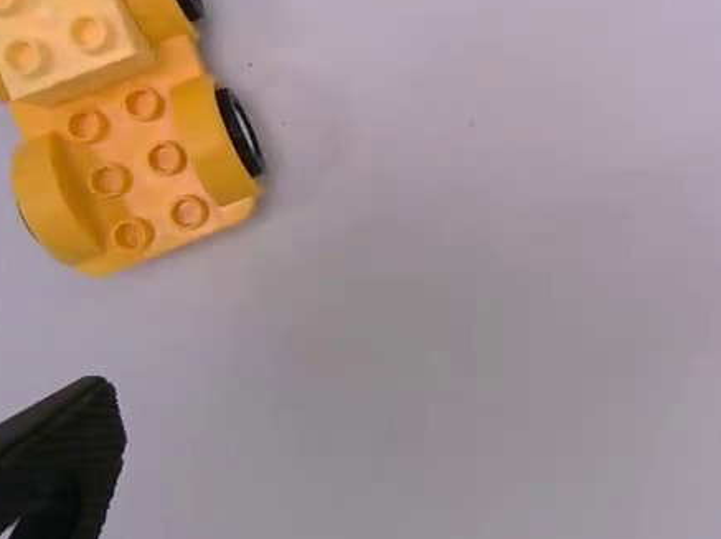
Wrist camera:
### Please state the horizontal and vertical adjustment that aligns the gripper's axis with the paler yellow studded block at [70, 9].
8.5 centimetres left; 4.2 centimetres up.

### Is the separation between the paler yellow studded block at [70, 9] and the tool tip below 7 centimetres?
No.

